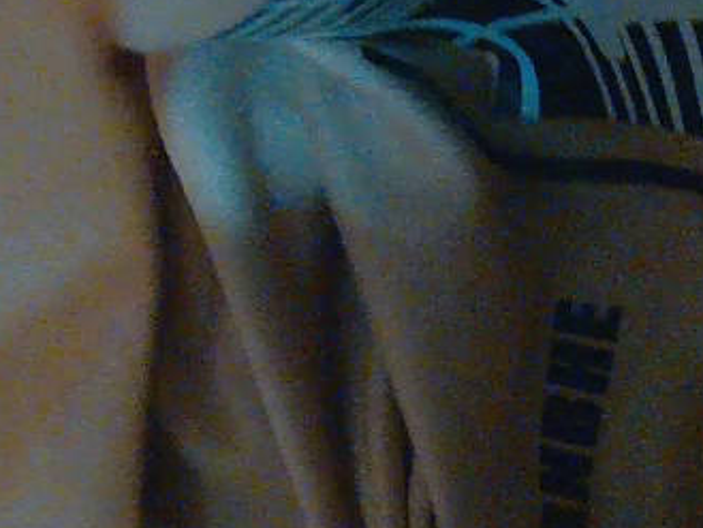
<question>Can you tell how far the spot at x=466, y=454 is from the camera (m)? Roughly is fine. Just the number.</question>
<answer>0.09</answer>
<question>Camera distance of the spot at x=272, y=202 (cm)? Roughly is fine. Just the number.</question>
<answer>10</answer>
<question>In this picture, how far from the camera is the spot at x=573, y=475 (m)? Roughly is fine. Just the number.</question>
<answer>0.10</answer>
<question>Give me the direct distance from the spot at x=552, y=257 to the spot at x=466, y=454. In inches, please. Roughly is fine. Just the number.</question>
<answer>1</answer>
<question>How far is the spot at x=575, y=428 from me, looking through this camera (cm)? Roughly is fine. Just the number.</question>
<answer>10</answer>
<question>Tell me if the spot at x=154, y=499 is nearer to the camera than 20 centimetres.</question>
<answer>Yes</answer>
